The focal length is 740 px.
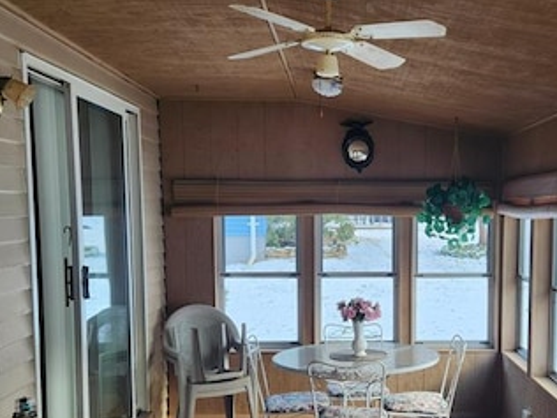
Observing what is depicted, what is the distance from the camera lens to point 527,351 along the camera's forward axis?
4.97 m

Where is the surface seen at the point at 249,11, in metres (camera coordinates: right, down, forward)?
(-0.08, -0.60, 2.39)

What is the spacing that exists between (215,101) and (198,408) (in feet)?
7.79

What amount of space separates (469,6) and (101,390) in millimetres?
2876

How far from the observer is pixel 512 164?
5361 mm

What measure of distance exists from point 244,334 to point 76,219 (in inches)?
79.0

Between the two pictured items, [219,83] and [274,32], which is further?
[219,83]

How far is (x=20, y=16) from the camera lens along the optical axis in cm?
332

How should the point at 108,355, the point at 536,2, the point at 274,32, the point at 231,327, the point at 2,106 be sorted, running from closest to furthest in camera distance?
the point at 536,2
the point at 2,106
the point at 274,32
the point at 108,355
the point at 231,327

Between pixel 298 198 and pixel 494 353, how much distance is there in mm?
1983

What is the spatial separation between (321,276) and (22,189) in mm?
3004

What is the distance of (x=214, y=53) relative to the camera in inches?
165

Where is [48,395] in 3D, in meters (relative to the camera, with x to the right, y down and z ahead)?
(-1.06, 0.88, 3.52)

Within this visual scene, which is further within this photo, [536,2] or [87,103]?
[87,103]

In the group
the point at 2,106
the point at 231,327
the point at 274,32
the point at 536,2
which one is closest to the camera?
the point at 536,2

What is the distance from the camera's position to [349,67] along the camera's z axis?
423cm

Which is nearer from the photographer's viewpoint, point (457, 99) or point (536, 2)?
point (536, 2)

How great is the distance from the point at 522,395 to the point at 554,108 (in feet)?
6.87

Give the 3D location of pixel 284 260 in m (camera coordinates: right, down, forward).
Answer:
(0.06, 0.41, 5.85)

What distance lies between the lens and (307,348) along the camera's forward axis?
4953 mm

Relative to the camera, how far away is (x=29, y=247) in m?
3.20

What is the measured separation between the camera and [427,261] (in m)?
5.81

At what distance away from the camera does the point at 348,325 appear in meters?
5.77
